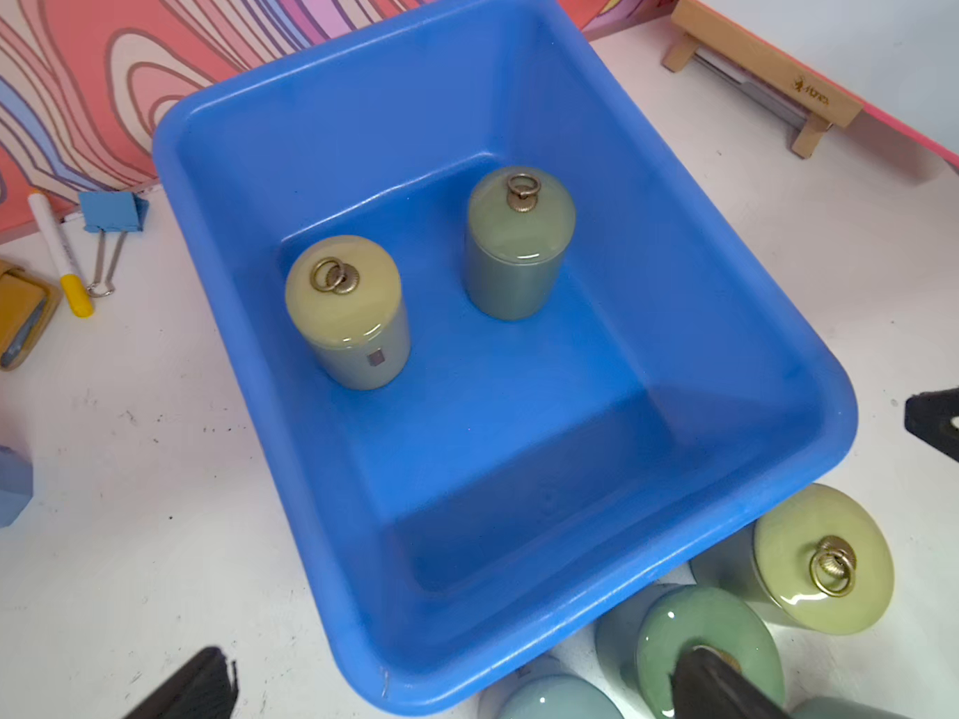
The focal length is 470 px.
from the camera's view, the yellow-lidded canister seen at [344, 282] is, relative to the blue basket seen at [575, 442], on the left.
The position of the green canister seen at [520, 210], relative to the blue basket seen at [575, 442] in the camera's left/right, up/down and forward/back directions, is 52 mm to the left, 157 mm up and 48 mm back.
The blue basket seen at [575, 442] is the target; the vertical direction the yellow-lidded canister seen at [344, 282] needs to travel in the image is down.
